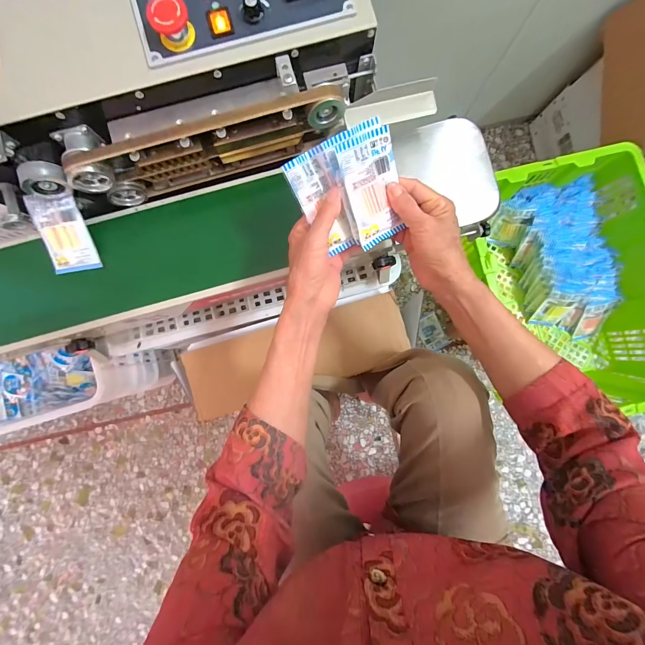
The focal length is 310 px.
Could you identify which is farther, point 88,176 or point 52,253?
point 52,253

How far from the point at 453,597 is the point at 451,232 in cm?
30.2

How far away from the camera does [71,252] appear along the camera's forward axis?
42.4cm

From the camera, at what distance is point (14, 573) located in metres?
0.838

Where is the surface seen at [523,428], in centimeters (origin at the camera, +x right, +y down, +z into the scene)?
(21.8, 11.5, 33.7)

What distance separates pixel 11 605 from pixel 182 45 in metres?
1.347

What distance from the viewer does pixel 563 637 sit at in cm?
17.9

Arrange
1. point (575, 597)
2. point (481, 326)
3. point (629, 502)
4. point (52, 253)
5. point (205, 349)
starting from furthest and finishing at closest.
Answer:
point (205, 349) > point (52, 253) > point (481, 326) > point (629, 502) > point (575, 597)

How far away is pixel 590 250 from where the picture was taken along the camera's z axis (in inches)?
25.41

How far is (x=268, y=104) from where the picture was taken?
0.358 m

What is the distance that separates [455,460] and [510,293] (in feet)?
1.601

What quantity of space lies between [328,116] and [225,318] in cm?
37.5

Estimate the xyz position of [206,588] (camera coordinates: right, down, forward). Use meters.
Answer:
(-0.084, 0.193, 0.225)

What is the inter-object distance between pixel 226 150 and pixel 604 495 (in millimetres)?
512

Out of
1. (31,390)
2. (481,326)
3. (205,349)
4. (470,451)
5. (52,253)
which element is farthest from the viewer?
(31,390)

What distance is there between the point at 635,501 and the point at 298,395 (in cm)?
27.8

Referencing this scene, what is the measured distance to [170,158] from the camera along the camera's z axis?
388mm

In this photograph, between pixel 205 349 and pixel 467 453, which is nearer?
pixel 467 453

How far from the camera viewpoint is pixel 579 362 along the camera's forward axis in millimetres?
726

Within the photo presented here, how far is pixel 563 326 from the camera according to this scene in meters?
0.703

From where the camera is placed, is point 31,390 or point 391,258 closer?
point 391,258

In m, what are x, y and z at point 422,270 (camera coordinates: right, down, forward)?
(0.106, -0.056, 0.332)

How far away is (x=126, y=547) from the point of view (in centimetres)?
84.7
